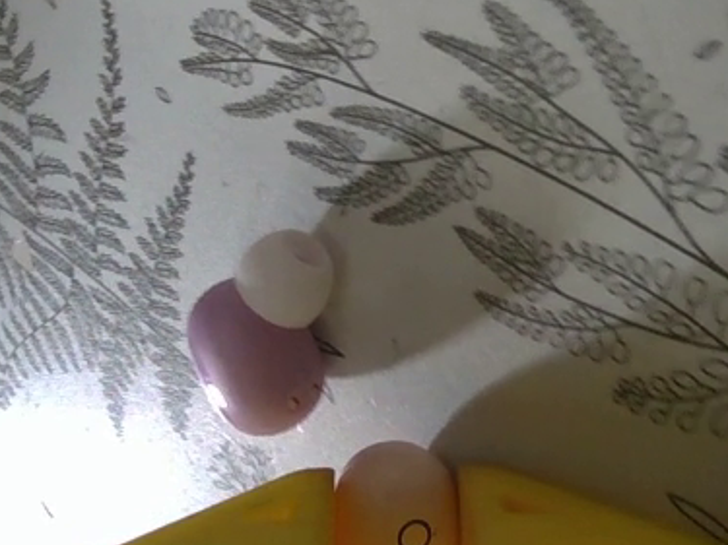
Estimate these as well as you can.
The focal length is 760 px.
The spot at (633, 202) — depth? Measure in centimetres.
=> Approx. 7.4 centimetres.
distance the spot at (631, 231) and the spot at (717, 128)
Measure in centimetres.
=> Approx. 1.3 centimetres.
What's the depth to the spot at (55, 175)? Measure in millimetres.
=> Approx. 136 millimetres.
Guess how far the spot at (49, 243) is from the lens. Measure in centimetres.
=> Approx. 14.3 centimetres.
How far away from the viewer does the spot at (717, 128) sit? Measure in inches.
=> Approx. 2.6 inches.
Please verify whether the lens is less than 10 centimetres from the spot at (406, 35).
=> Yes.
